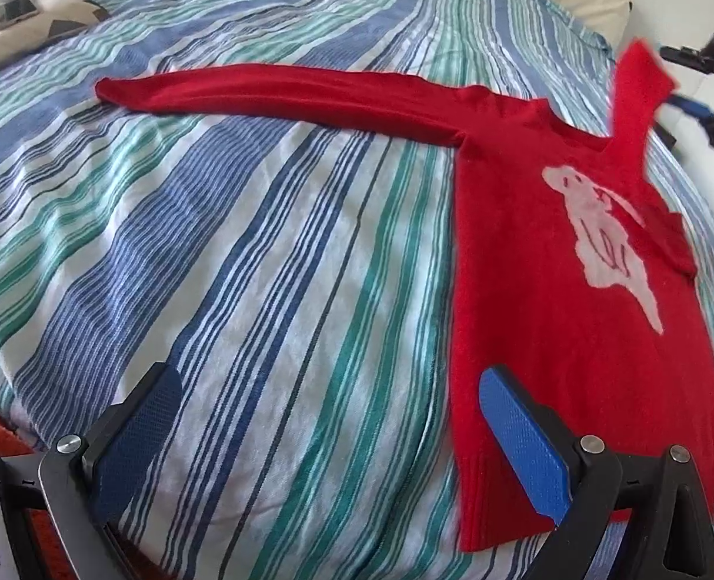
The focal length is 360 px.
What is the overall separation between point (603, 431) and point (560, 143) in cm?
35.2

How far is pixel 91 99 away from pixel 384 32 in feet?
1.495

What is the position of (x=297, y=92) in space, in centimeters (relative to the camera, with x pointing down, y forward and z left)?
(-17.0, 27.7, 4.9)

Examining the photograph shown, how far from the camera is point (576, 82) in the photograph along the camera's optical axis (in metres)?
0.744

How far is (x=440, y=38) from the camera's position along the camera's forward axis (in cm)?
55.0

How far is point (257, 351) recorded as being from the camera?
6.10 inches

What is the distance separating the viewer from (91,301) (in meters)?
0.140

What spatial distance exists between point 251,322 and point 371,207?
0.354ft

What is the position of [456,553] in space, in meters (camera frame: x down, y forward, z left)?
(0.123, 0.132, -0.048)

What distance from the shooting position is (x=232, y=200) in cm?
19.8

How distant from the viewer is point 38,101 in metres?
0.204

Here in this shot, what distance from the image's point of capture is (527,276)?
0.731 feet

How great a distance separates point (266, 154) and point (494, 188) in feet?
0.582

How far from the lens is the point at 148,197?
18.3 cm

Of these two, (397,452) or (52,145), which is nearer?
(397,452)

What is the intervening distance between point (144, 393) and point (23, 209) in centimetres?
17.8

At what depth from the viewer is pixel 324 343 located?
166 mm

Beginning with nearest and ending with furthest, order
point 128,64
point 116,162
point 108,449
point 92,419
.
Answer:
point 108,449 → point 92,419 → point 116,162 → point 128,64

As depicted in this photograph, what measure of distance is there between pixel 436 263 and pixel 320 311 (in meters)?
0.080

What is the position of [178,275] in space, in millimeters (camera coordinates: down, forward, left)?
(-6, 163, 87)

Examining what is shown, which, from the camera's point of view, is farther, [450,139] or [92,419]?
[450,139]

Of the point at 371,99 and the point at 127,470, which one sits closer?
the point at 127,470

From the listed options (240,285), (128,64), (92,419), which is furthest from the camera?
(128,64)
